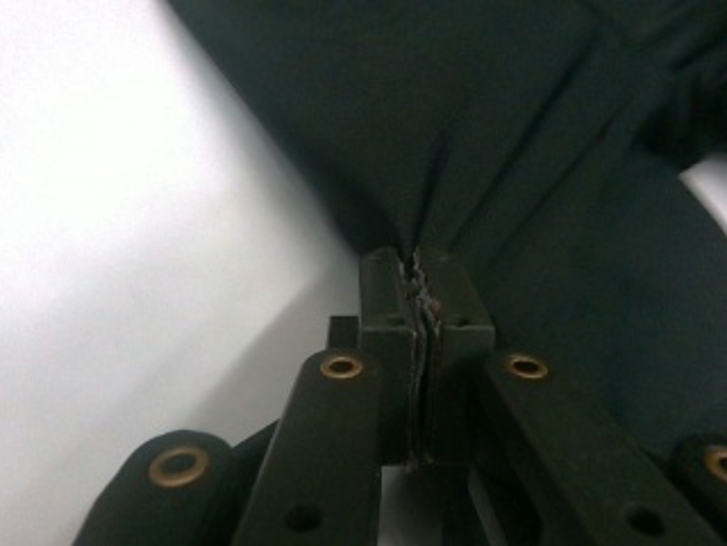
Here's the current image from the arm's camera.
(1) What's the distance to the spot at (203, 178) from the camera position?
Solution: Roughly 134 millimetres from the viewpoint.
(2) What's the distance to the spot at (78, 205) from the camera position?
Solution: Roughly 126 millimetres from the viewpoint.
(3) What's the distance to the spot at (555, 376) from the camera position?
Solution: Roughly 70 millimetres from the viewpoint.
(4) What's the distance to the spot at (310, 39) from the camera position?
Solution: Roughly 143 millimetres from the viewpoint.
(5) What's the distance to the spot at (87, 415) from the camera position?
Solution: Roughly 107 millimetres from the viewpoint.
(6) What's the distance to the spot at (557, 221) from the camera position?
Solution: Roughly 127 millimetres from the viewpoint.
